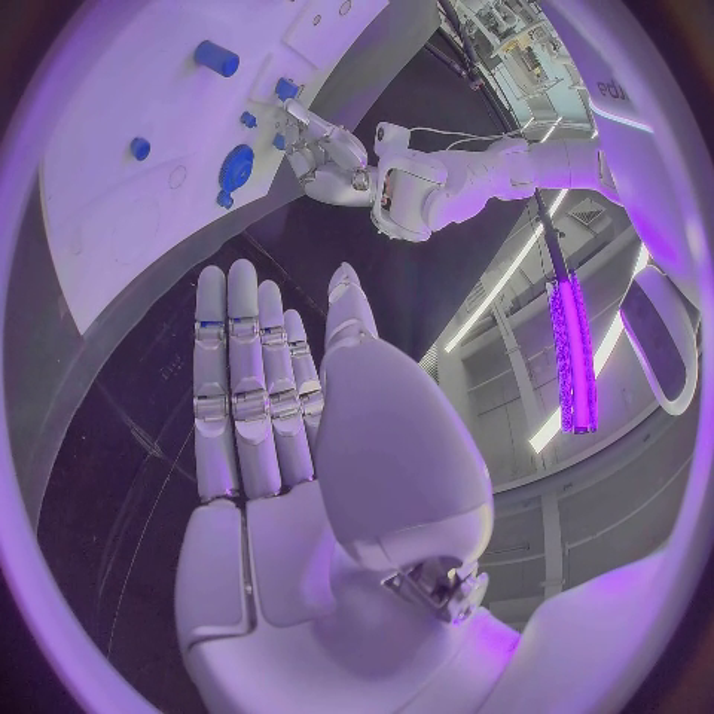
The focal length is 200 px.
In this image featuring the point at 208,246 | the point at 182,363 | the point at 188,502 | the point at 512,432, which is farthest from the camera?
the point at 512,432

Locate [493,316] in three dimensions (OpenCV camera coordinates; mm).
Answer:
(2040, -461, 2425)

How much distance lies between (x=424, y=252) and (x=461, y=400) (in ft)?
5.788

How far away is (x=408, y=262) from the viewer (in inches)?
46.04

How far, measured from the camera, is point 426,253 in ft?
3.773

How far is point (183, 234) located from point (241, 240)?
664mm

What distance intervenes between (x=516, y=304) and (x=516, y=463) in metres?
1.878

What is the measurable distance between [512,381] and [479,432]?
72.6 cm

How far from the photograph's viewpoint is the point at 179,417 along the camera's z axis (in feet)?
1.809

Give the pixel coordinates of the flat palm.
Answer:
[262, 409]

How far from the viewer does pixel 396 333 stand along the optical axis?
1.348 metres

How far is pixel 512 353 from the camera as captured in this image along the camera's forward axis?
195.4cm

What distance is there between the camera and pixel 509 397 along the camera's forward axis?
2.192 meters

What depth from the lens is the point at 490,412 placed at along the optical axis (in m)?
2.321

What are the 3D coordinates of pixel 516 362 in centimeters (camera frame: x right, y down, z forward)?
(195.5, 5.6, 188.0)

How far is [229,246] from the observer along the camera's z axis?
72.0cm

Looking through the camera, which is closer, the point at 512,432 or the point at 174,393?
the point at 174,393

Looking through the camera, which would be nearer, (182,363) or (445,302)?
(182,363)
